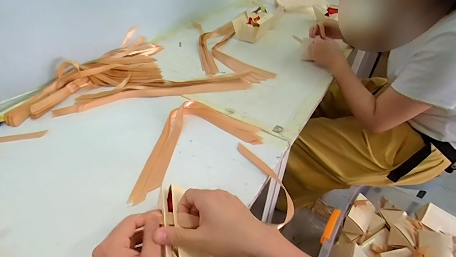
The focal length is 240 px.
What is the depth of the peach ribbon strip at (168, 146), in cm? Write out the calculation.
Endpoints: (127, 202), (260, 136)
Physical span ≈ 34.8 cm
Apparent span = √((260 − 127)² + (202 − 136)²) = 148 px
Depth = focal length × physical span ÷ apparent span = 240 × 34.8 ÷ 148 = 56.4 cm
